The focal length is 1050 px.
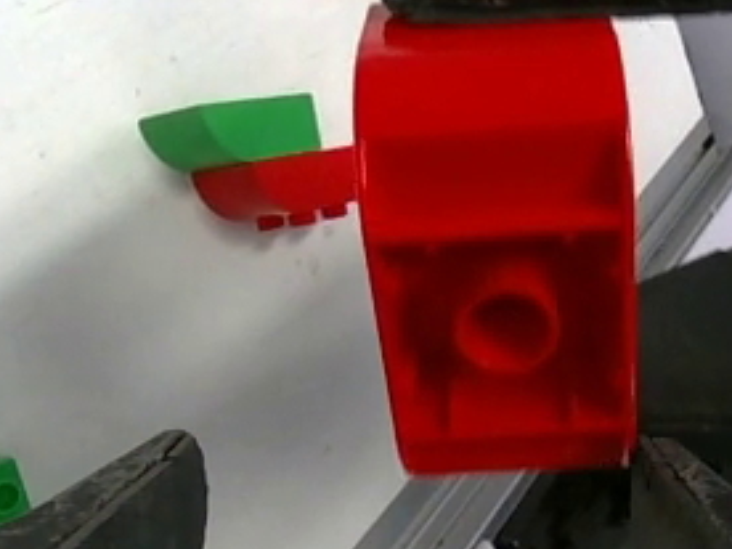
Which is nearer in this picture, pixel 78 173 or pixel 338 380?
pixel 78 173

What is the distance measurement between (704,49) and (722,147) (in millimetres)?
70

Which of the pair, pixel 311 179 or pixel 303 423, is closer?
pixel 311 179

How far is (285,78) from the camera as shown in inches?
15.30

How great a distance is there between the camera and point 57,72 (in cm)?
32.2

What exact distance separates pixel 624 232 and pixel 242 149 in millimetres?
225

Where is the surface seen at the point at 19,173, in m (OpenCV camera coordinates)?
(-0.099, -0.029, 0.310)

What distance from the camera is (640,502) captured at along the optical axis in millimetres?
134

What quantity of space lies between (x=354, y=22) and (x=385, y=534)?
20.3 centimetres

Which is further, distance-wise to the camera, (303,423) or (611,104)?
(303,423)

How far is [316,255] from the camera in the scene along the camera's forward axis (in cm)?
39.4

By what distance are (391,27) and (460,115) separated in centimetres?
2.0

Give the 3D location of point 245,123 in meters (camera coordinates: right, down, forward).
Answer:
(-0.037, -0.046, 0.331)

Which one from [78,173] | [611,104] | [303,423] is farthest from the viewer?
[303,423]

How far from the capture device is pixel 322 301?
0.395 m

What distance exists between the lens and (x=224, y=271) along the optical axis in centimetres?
36.2

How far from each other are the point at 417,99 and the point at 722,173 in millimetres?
602

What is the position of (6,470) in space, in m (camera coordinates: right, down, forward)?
(-0.095, 0.052, 0.281)

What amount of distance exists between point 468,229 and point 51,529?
0.180ft

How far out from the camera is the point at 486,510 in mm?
455

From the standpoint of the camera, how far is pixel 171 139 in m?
0.336

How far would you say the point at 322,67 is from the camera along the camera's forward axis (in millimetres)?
403

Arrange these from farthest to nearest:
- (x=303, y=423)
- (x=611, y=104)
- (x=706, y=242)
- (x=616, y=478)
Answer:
1. (x=706, y=242)
2. (x=616, y=478)
3. (x=303, y=423)
4. (x=611, y=104)
